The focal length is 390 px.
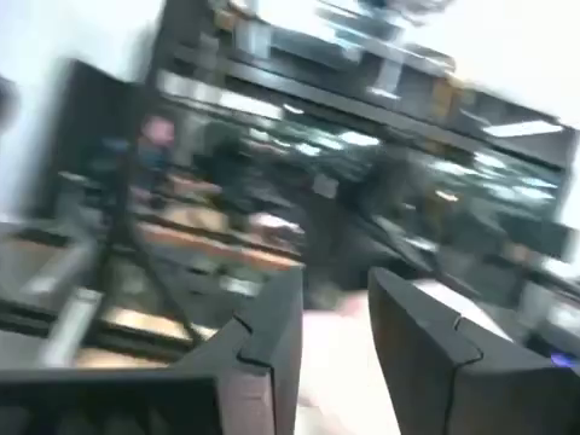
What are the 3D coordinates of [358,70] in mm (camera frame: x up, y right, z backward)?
(1320, 616, -3501)

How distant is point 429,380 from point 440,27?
160.91 inches

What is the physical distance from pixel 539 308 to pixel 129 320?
152.77 inches

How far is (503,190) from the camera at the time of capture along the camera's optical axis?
152.77 inches

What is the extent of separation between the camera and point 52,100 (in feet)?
7.16

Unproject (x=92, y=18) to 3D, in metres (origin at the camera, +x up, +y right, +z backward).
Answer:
(1.130, -1.121, -2.262)

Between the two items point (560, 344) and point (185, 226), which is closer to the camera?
point (185, 226)

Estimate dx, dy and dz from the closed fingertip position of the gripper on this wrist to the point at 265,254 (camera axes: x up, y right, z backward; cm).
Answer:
(-15.1, -12.7, -170.9)

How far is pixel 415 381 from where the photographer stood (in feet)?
0.25

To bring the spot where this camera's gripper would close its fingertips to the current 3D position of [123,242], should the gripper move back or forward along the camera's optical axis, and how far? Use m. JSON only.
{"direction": "forward", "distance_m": 0.602}

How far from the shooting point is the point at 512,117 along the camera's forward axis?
378.0cm

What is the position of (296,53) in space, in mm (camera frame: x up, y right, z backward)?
(1409, 60, -3373)

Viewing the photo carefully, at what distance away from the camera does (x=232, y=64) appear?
10.805 feet

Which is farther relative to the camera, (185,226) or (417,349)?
(185,226)

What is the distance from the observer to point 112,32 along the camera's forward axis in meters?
2.33

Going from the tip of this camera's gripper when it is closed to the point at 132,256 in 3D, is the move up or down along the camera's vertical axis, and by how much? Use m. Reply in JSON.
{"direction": "down", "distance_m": 0.053}

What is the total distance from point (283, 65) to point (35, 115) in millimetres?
1941

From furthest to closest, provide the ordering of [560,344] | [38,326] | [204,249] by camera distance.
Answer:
1. [560,344]
2. [204,249]
3. [38,326]

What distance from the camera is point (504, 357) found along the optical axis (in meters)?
0.06

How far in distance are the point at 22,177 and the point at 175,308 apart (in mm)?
1995

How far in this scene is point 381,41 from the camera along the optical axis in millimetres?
3459

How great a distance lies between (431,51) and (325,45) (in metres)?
1.02

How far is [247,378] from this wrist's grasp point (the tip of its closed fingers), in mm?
71

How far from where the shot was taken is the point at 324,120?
11.630 feet

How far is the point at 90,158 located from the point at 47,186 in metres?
0.28

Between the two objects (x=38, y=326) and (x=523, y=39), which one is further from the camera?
(x=523, y=39)

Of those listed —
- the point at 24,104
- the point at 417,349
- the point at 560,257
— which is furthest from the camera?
the point at 560,257
